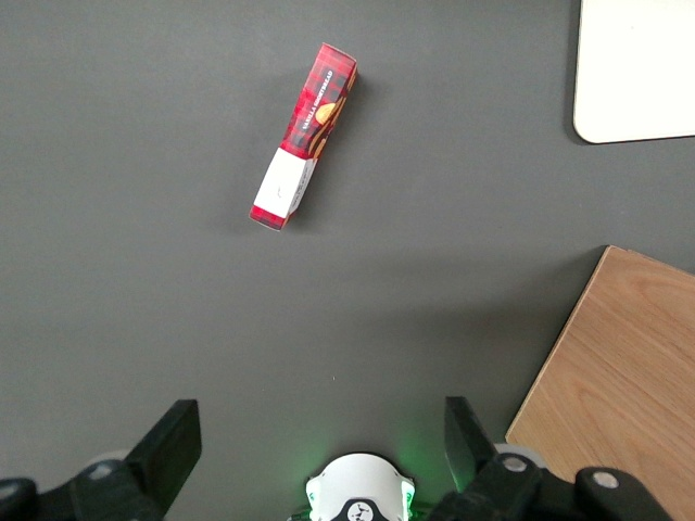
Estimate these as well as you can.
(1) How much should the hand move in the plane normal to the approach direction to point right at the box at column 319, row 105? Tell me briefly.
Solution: Shift 20 mm left and 177 mm up.
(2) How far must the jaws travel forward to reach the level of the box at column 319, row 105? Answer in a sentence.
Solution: The forward distance from the fingertips along the gripper's axis to the box at column 319, row 105 is 337 mm.
